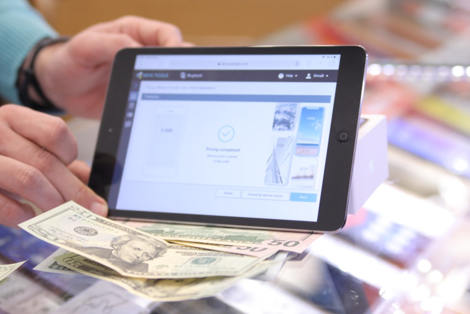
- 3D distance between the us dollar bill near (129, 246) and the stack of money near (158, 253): 2.0 centimeters
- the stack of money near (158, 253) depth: 51.5 centimeters
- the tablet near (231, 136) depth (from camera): 57.9 centimeters
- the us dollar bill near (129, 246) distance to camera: 51.8 centimeters
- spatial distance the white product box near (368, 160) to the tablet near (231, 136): 10.7 centimeters
